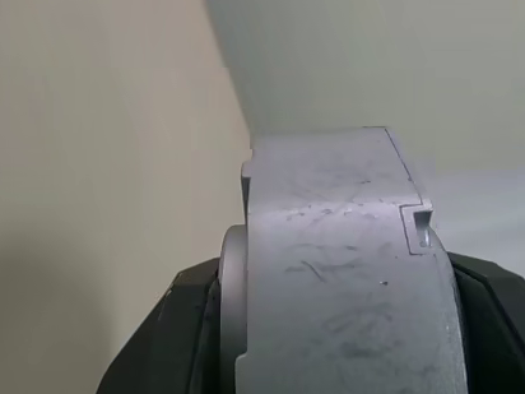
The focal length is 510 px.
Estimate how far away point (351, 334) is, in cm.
6.7
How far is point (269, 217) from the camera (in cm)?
7.7
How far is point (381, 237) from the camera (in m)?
0.075
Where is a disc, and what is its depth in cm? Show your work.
Location: (338, 311)
Edges: (248, 329), (458, 309)
Size in the image = √((458 - 248)² + (329 - 309)²) = 211 px
Real size ≈ 2.9 cm
Distance = focal length · real size / size in the image = 510 · 2.9 / 211 = 7.0 cm
